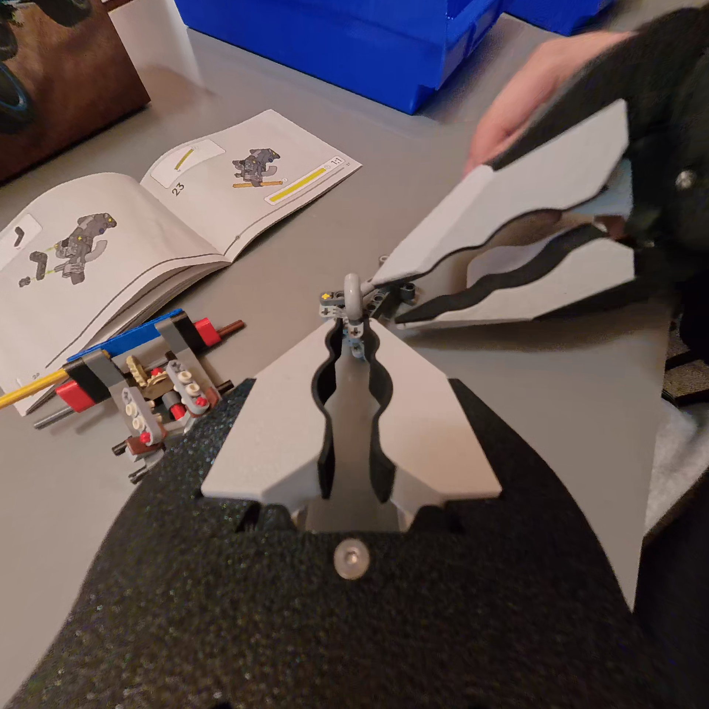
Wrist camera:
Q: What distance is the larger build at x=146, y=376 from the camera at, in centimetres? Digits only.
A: 15.1
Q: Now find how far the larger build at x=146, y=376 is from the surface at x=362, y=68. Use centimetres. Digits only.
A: 29.9
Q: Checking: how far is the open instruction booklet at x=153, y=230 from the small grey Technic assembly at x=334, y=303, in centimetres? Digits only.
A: 12.5
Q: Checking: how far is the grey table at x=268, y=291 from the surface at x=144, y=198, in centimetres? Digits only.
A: 10.8
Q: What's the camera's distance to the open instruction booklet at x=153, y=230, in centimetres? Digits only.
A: 18.2
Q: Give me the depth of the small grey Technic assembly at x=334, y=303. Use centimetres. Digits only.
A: 15.4
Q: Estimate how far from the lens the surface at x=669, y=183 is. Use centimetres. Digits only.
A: 10.5
